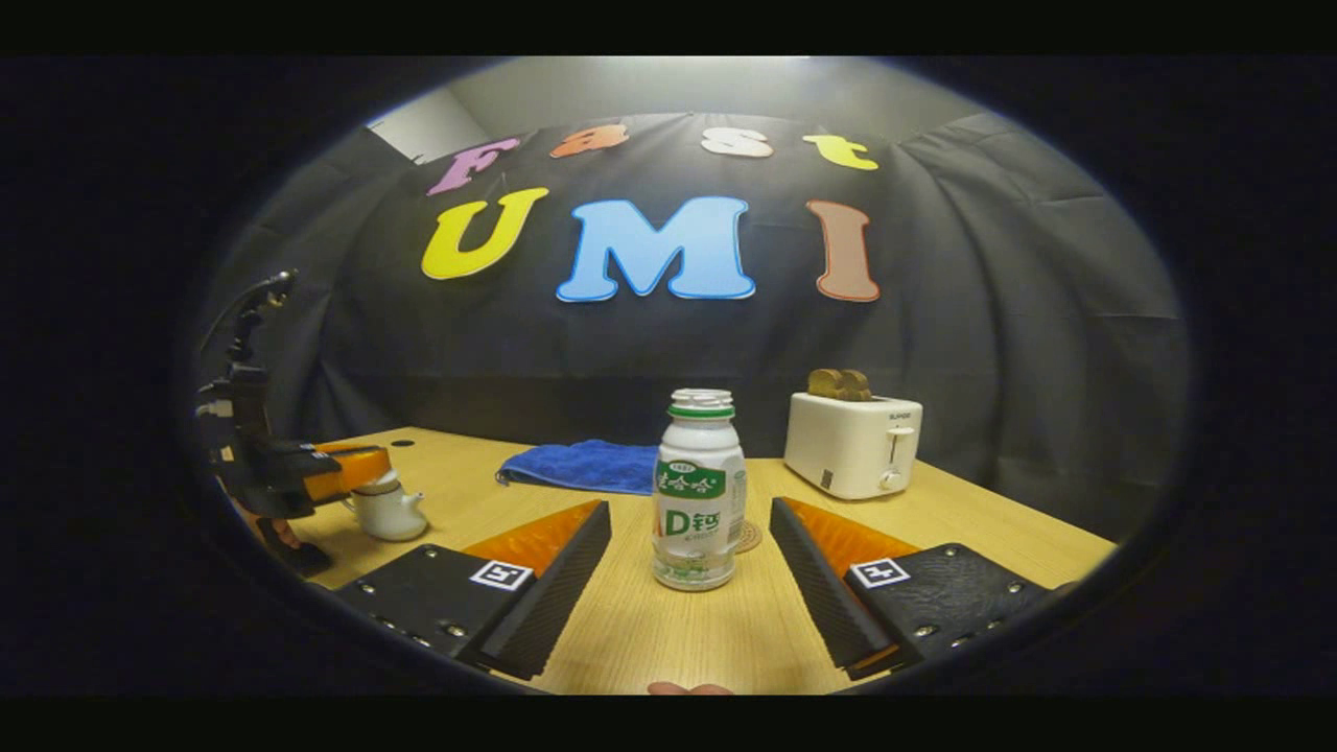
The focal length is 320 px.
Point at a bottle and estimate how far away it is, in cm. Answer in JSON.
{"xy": [698, 463], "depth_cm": 18.3}
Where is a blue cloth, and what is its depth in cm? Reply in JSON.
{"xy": [596, 466], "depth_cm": 45.0}
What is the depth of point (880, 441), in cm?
34.6
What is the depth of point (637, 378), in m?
0.581
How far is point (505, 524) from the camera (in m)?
0.288
